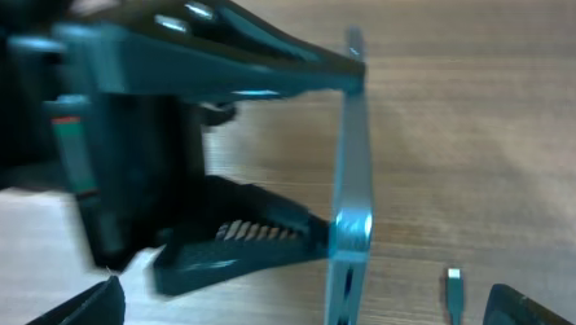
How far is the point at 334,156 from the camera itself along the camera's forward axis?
35.0cm

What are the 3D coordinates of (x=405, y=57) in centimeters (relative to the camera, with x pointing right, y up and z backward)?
(10.2, 9.1, -35.6)

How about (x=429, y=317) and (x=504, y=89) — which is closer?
(x=429, y=317)

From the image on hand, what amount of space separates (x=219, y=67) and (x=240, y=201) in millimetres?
90

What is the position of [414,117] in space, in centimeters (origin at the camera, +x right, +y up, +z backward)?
(10.6, 3.8, -34.4)

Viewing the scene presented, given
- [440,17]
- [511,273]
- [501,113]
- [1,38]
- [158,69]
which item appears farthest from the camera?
[440,17]

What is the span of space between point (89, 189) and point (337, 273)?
10.3cm

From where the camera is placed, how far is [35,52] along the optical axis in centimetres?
13.3

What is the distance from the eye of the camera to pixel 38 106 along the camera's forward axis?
14.5 centimetres

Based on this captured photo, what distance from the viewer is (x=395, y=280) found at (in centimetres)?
32.1

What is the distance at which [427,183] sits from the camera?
0.33 metres

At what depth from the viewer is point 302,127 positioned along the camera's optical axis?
361 millimetres

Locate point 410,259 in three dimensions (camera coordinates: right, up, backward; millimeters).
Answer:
(95, -74, -321)

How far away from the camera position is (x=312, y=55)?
0.15 m

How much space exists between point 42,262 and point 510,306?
1.325 ft

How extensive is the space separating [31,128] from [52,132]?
0.050 ft

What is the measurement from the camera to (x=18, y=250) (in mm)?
391

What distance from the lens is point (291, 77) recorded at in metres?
0.13

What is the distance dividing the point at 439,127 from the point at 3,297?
40.7 centimetres

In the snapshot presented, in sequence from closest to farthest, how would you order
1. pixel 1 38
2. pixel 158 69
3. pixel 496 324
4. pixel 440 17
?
pixel 496 324 < pixel 158 69 < pixel 1 38 < pixel 440 17

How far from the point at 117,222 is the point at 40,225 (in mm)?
279

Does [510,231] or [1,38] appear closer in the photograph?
[1,38]

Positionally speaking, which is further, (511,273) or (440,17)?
(440,17)
